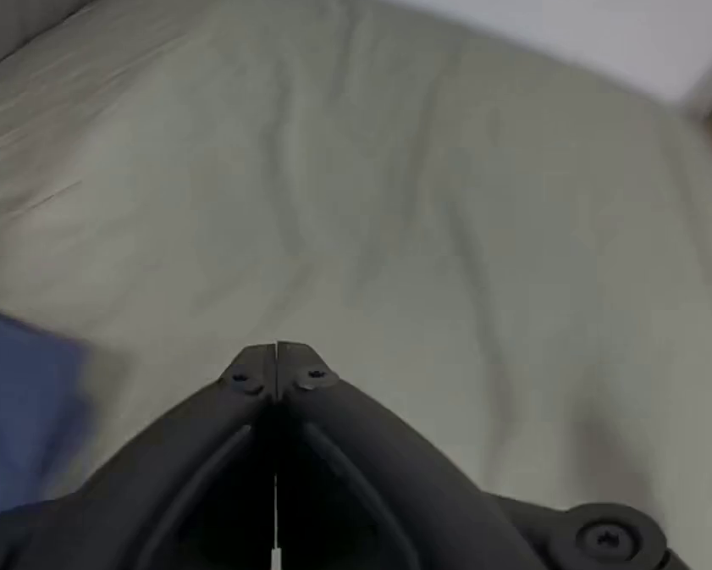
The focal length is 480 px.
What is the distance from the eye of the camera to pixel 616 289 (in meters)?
0.571

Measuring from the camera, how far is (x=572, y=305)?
20.88 inches

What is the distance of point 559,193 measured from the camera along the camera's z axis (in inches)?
26.00

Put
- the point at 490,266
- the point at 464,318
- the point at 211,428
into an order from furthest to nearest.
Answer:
the point at 490,266 → the point at 464,318 → the point at 211,428

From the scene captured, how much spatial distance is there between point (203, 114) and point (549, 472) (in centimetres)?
52.7

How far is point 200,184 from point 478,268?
307 millimetres

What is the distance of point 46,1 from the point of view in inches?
20.88

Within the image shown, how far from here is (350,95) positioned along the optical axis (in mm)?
648

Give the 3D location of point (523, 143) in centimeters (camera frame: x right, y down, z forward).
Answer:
(27.2, -20.9, 72.0)

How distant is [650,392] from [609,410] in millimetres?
77

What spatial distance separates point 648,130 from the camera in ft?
3.178

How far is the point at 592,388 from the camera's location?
46.6 centimetres

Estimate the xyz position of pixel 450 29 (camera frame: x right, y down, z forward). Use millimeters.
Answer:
(229, -548, 954)

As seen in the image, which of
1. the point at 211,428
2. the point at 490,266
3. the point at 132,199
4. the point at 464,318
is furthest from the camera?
the point at 490,266

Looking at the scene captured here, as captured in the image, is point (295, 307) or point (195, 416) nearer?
point (195, 416)

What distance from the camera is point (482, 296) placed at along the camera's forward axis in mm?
494

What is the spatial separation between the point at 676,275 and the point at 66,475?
760mm

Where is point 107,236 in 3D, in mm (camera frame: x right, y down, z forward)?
(-219, -35, 389)

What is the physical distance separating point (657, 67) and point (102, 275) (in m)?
1.267

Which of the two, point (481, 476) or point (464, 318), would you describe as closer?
point (481, 476)

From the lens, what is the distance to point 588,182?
712 mm

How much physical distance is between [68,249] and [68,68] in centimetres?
31.1

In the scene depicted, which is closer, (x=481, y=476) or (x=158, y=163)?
(x=481, y=476)
